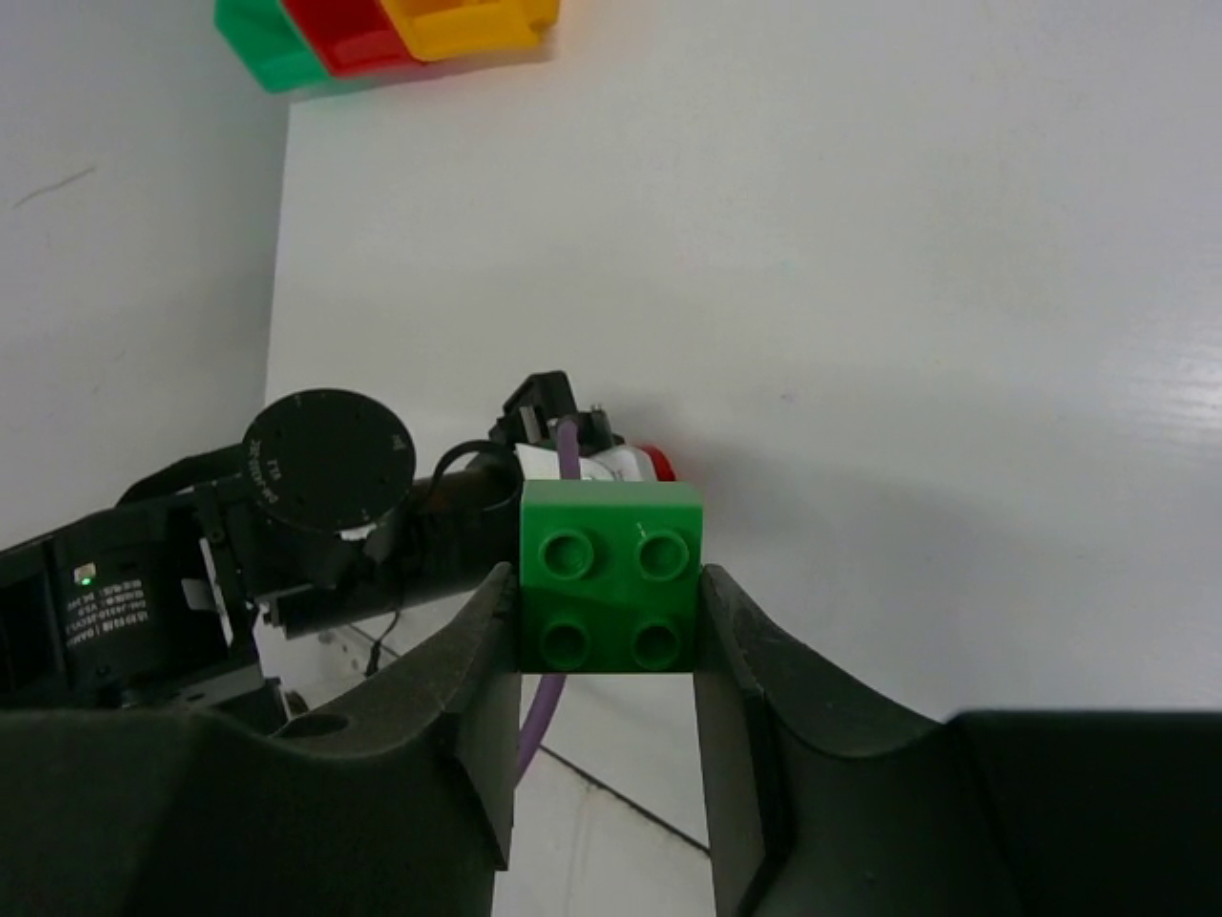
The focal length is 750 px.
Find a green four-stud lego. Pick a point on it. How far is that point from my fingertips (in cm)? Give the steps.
Where the fingertips would meet: pixel (610, 581), depth: about 14.9 cm
Green four-stud lego: pixel (611, 574), depth: about 13.0 cm
Forward = object depth - fingertip depth = 13.0 - 14.9 = -1.9 cm
Right of the fingertips: about 0.1 cm
Down from the fingertips: about -0.4 cm
Straight-line distance = sqrt(forward^2 + right^2 + down^2) = sqrt((-1.9)^2 + 0.1^2 + (-0.4)^2) = 1.9 cm
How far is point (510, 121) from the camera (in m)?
0.524
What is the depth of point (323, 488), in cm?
24.5
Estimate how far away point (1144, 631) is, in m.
0.296
